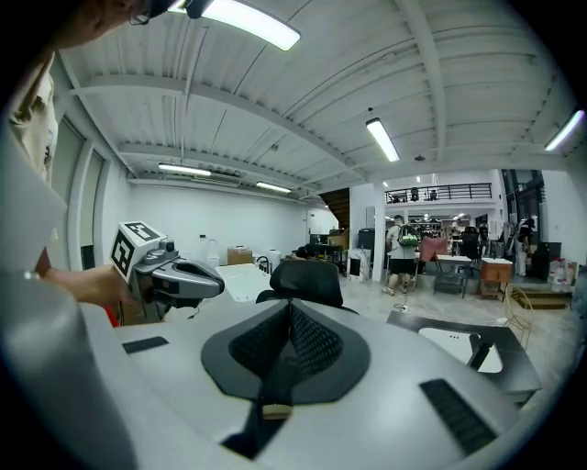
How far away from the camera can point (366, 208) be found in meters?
4.683

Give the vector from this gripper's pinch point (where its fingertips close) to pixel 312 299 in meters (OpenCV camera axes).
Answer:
(0.090, 0.252, 0.487)

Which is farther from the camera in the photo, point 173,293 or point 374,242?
point 374,242

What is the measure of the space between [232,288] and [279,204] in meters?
4.376

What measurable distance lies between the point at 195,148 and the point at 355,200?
451.5cm

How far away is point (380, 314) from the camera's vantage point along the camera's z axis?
1810 mm

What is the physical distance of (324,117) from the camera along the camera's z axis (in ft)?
5.569

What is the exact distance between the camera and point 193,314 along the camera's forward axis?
163.5 cm

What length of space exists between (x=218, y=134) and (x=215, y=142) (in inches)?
11.66

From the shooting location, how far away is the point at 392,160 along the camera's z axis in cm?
204.6

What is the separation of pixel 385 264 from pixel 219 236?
16.681ft

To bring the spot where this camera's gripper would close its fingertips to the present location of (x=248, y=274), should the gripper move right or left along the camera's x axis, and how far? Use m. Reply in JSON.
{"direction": "left", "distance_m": 0.737}

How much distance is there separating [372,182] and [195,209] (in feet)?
17.076

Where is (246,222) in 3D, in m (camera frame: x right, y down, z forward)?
(-1.673, -0.358, 4.721)

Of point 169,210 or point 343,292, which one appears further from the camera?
point 169,210

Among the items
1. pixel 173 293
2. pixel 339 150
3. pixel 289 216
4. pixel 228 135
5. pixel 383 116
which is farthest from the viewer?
pixel 289 216

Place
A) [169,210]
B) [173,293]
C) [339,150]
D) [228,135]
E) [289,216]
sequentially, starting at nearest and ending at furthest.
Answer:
[173,293]
[228,135]
[339,150]
[169,210]
[289,216]

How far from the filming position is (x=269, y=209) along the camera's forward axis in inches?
206.61

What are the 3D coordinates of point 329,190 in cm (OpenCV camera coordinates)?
(120.4, -142.6, 449.1)

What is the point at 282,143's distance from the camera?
7.972 feet

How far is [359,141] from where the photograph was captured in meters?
2.176

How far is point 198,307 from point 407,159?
5.099m

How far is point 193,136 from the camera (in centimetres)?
189.7

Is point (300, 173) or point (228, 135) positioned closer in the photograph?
point (228, 135)

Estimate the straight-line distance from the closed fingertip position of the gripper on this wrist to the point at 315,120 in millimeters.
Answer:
2457

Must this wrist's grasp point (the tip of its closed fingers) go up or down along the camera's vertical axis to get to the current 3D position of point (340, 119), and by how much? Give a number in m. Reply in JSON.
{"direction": "up", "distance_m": 1.759}

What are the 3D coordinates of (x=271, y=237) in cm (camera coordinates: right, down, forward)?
(-88.8, 17.4, 532.9)
